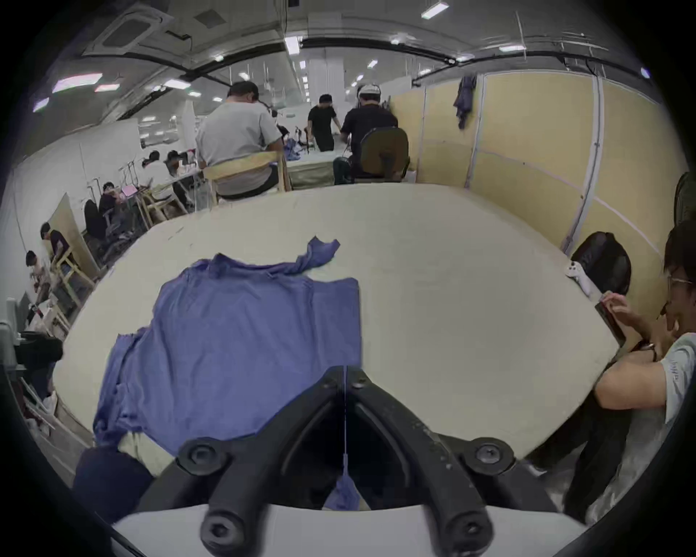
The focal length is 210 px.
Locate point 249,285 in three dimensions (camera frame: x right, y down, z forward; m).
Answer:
(-0.218, 0.014, 0.422)

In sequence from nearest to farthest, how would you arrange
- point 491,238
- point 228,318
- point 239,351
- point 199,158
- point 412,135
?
point 239,351 < point 228,318 < point 491,238 < point 199,158 < point 412,135

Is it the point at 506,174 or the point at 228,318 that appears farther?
the point at 506,174

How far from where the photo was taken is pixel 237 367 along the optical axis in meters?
0.274

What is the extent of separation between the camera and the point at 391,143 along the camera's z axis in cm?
123.7

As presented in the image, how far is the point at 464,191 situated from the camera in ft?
3.247

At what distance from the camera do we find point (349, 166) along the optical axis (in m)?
1.447

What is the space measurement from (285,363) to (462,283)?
1.244ft

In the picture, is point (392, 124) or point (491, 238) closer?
point (491, 238)

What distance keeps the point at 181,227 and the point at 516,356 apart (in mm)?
1303

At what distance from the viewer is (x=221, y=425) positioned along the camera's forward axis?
0.199 metres

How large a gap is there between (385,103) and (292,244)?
3.142 m

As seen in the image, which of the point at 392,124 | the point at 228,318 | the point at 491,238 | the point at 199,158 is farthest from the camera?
the point at 392,124

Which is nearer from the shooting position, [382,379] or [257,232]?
[382,379]

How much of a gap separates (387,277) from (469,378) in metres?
0.252

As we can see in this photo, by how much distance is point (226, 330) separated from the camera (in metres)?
0.329

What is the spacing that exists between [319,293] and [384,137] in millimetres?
1328

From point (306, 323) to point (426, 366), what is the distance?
8.14 inches

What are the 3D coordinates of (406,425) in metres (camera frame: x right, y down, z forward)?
(0.022, 0.054, 0.061)

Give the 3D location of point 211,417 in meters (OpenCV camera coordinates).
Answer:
(-0.194, 0.197, 0.204)

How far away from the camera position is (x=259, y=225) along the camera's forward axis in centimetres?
66.9

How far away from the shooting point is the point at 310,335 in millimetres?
322

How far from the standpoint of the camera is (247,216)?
76.1cm
